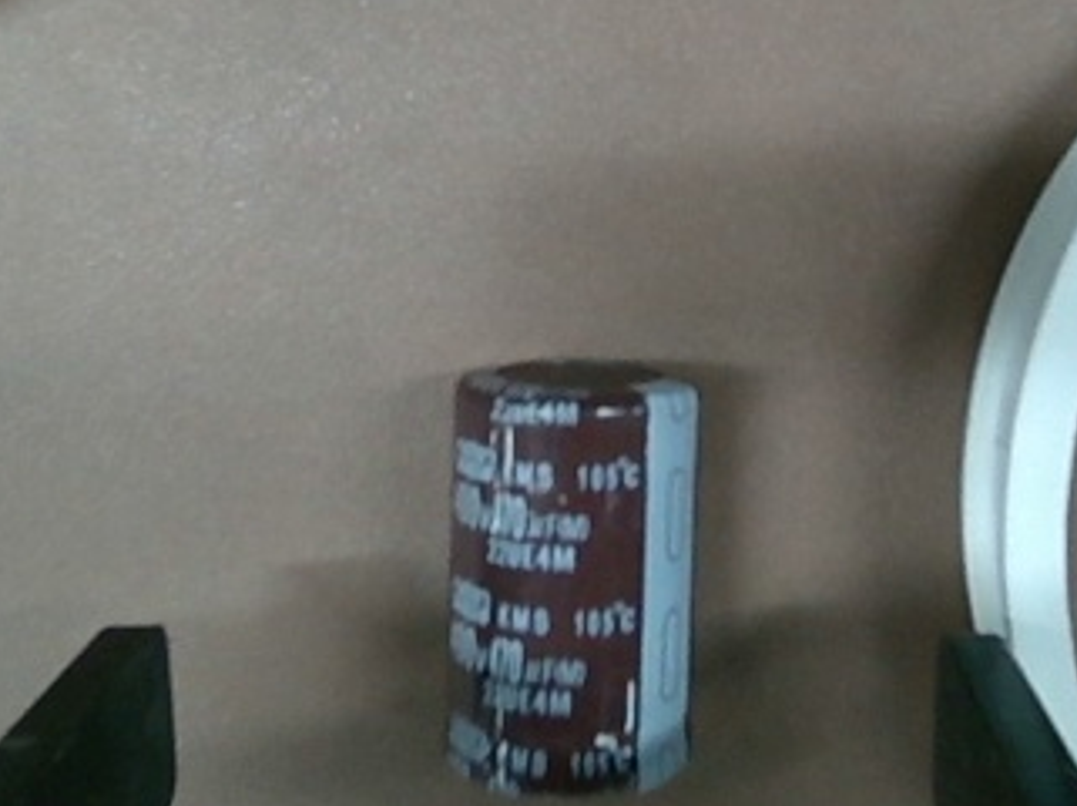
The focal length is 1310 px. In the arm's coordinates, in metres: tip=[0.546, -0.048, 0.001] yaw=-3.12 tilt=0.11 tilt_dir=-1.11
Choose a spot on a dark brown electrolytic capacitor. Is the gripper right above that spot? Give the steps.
Dark brown electrolytic capacitor: pixel (568, 579)
Spot straight below the gripper: (553, 704)
Offset right in the image: about 0.004 m
Offset up in the image: about 0.021 m
Image right, in the arm's axes = (cos(yaw), sin(yaw)) = (cos(-3.12), sin(-3.12)) = (-1.000, -0.022)
Image up, in the arm's axes = (-sin(yaw), cos(yaw)) = (0.022, -1.000)
Move = offset right * image right + offset up * image up = 0.004 * (-1.000, -0.022) + 0.021 * (0.022, -1.000) = (-0.004, -0.021) m
New position = tip + move = (0.546, -0.048) + (-0.004, -0.021) = (0.542, -0.069) m
Length of the move = sqrt((-0.004)^2 + (-0.021)^2) = 0.021 m
Lined up (within 0.02 m)? 0.021 >= 0.02, so no
